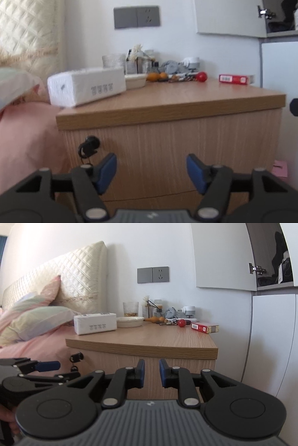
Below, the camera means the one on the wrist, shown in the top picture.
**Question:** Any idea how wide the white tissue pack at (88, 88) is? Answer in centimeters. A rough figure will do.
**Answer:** 6 cm

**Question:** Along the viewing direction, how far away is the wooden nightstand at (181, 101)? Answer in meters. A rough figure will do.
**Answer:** 0.28 m

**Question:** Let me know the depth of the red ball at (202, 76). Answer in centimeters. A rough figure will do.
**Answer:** 51 cm

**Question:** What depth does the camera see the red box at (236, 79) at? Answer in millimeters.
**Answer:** 444 mm

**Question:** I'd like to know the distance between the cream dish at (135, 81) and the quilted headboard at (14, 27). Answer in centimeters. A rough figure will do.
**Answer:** 47 cm

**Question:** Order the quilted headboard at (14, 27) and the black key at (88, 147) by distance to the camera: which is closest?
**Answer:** the black key

